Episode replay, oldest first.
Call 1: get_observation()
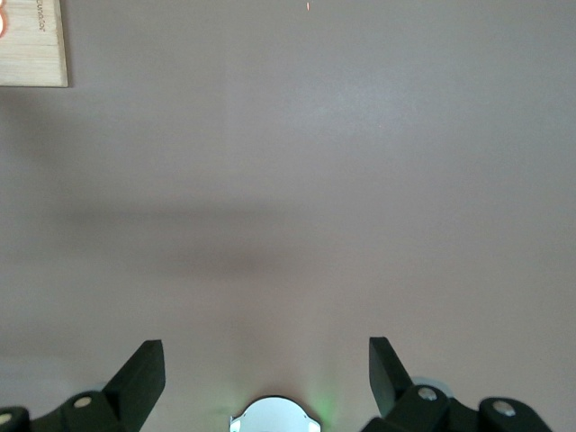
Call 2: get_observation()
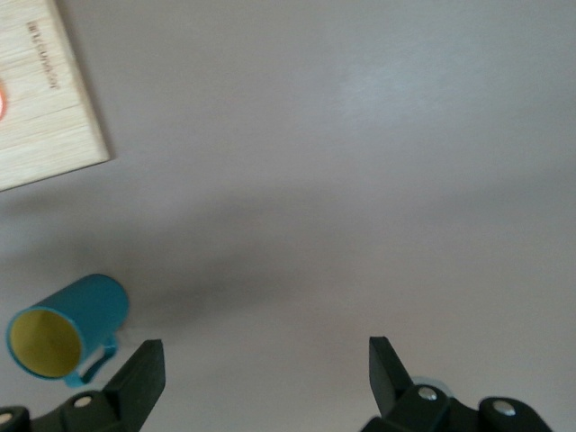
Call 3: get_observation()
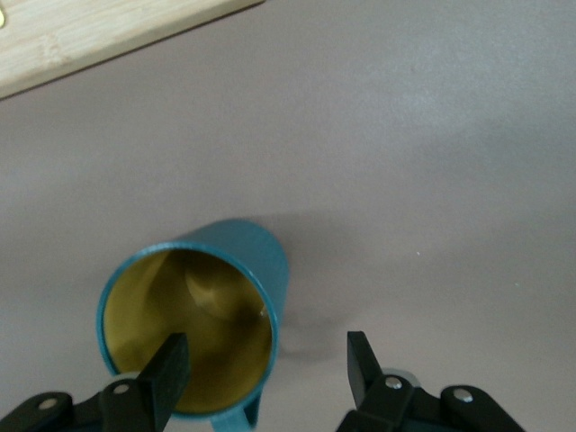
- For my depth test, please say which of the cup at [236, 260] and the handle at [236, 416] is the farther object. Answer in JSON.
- {"result": "handle"}
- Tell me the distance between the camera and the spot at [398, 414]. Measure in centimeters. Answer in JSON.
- {"result_cm": 9.3}
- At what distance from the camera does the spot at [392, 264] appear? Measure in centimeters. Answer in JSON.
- {"result_cm": 23.4}
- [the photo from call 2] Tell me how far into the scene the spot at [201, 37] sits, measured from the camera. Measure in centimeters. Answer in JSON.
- {"result_cm": 37.2}
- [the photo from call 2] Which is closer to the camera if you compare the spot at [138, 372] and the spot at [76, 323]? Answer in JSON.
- {"result": "spot at [138, 372]"}
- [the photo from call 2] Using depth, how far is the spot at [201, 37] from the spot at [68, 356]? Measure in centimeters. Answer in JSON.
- {"result_cm": 38.1}
